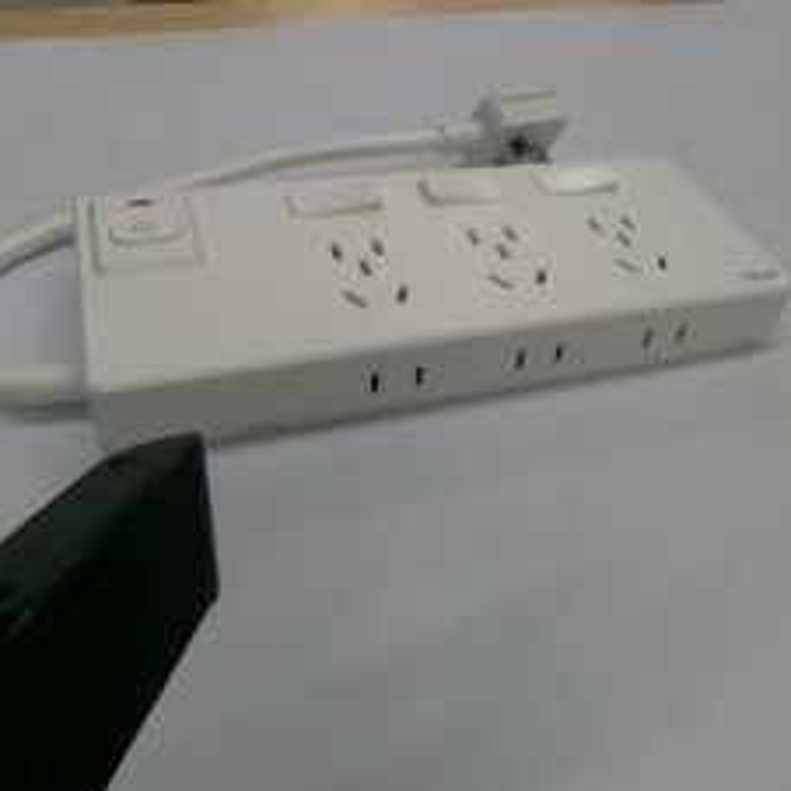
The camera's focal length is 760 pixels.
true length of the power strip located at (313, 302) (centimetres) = 21.0
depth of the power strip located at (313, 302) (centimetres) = 20.8
